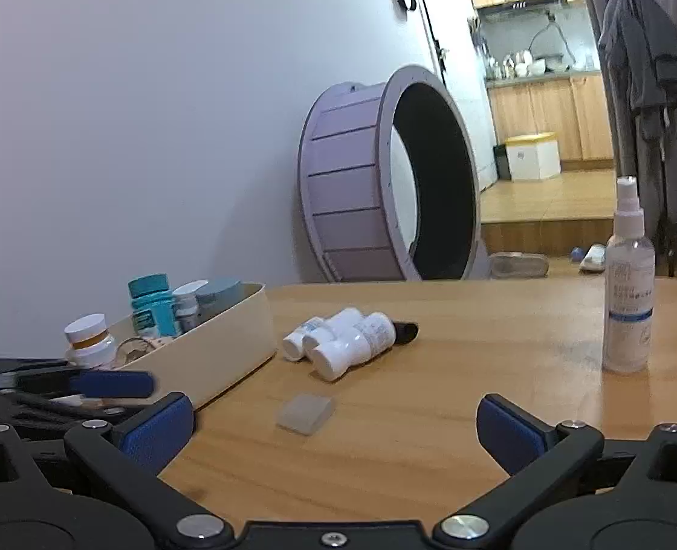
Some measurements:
(1) Between point (25, 313) and point (468, 338), which is nearer the lens?
Solution: point (468, 338)
(2) Between point (467, 118) and point (124, 390), which is nearer the lens?
Solution: point (124, 390)
(3) Between point (15, 34) and point (534, 220), which is nearer the lens?
Solution: point (15, 34)
(4) What distance is point (582, 98) from the camera at?
Solution: 2871 mm
